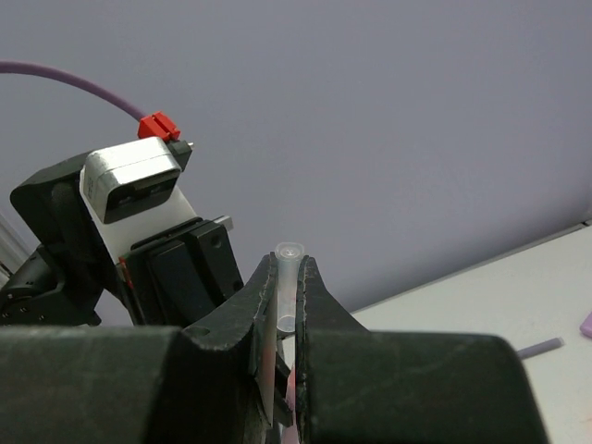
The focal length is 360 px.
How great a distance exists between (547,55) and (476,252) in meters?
0.379

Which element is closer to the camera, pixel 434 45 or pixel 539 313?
pixel 434 45

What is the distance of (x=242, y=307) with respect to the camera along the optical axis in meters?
0.091

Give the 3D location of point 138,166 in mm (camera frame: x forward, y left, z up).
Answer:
(185, 84, 28)

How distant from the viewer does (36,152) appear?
54.5cm

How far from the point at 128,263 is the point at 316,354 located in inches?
7.68

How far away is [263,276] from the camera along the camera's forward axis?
0.390 ft

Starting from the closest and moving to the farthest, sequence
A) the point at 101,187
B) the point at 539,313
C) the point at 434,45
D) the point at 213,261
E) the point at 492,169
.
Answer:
1. the point at 101,187
2. the point at 213,261
3. the point at 434,45
4. the point at 539,313
5. the point at 492,169

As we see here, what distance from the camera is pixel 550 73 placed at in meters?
0.607

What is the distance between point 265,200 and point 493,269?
0.459 m

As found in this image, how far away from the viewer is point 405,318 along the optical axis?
2.206 ft

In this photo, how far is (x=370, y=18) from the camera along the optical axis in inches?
20.60

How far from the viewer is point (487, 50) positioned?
1.875 ft

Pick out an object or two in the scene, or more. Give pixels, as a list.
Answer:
- clear tube (288, 277)

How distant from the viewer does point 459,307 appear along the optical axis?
654 mm

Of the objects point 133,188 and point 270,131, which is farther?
point 270,131

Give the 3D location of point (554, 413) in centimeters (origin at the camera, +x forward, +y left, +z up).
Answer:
(47.0, -32.8, -25.2)

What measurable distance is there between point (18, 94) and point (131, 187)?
47.9cm
